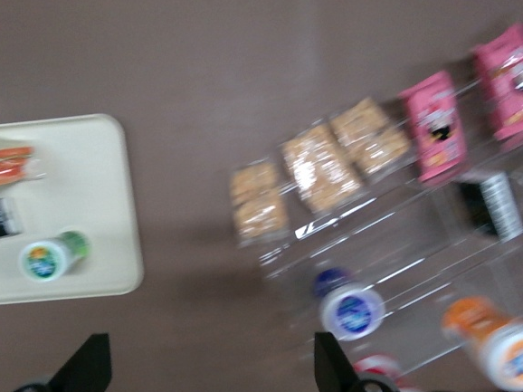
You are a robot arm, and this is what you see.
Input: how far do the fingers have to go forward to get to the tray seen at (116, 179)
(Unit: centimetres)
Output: Approximately 36.6cm.
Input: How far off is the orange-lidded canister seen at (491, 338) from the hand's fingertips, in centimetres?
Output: Distance is 29.3cm.
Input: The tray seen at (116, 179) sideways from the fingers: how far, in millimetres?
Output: Should be 170mm to the left.
